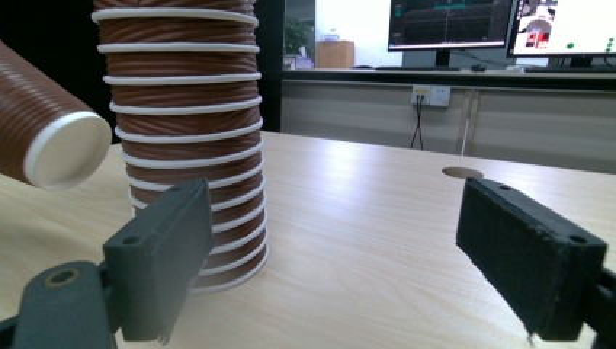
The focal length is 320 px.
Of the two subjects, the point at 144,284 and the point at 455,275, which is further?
the point at 455,275

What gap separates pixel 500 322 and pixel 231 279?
0.158m

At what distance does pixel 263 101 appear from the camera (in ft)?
4.886

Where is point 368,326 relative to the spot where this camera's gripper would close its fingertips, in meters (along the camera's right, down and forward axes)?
(0.024, 0.077, 0.059)

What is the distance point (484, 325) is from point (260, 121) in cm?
17.3

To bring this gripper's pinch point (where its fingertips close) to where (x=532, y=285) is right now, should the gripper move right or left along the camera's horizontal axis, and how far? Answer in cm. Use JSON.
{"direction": "right", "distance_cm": 4.0}

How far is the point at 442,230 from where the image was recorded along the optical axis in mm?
268

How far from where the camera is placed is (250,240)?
0.205m

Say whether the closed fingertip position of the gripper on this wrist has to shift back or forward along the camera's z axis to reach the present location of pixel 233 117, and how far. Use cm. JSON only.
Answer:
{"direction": "forward", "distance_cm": 6.2}

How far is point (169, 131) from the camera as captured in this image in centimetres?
16.2

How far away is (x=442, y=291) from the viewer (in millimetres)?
197

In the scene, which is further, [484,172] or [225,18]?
[484,172]

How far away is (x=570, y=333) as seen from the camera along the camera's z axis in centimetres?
6.5

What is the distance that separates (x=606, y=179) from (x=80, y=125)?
0.565 meters

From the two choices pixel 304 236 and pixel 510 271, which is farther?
pixel 304 236

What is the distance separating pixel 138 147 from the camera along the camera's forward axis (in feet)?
0.551

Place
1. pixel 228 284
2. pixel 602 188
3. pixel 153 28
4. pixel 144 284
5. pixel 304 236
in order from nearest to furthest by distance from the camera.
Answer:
pixel 144 284
pixel 153 28
pixel 228 284
pixel 304 236
pixel 602 188

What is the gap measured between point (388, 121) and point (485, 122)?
440mm

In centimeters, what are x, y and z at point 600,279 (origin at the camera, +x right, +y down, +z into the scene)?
(5.7, 2.1, 6.1)

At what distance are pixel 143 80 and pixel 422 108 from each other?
1.531 m

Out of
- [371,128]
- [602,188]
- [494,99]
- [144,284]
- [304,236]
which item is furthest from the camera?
[371,128]

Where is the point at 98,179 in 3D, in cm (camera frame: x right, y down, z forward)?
(-26.0, 0.7, 38.9)

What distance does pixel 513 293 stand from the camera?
0.075 m

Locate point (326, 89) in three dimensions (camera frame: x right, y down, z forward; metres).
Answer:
(0.103, -0.465, 1.736)

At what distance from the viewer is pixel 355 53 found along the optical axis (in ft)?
14.870

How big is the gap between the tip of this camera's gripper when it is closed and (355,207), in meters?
0.208

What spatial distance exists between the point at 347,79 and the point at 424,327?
60.66 inches
